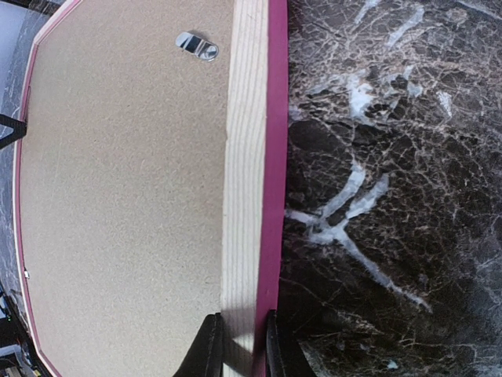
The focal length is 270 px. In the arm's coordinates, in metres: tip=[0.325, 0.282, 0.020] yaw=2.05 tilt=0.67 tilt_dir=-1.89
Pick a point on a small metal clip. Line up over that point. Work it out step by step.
Small metal clip: at (202, 49)
Where the gripper would land: (245, 325)
Error right in the image ≈ -0.021 m
Error up in the image ≈ 0.113 m
Image right, in the arm's axes = (cos(yaw), sin(yaw)) = (cos(2.05), sin(2.05)) = (-0.461, 0.887)
Image up, in the arm's axes = (-sin(yaw), cos(yaw)) = (-0.887, -0.461)
Move = error right · image right + error up · image up = -0.021 · (-0.461, 0.887) + 0.113 · (-0.887, -0.461) = (-0.091, -0.071) m
Target = tip + move = (0.325, 0.282) + (-0.091, -0.071) = (0.234, 0.211) m
Length of the move = √((-0.091)² + (-0.071)²) = 0.115 m
Lined up already (within 0.02 m)? 0.115 ≥ 0.02, so no
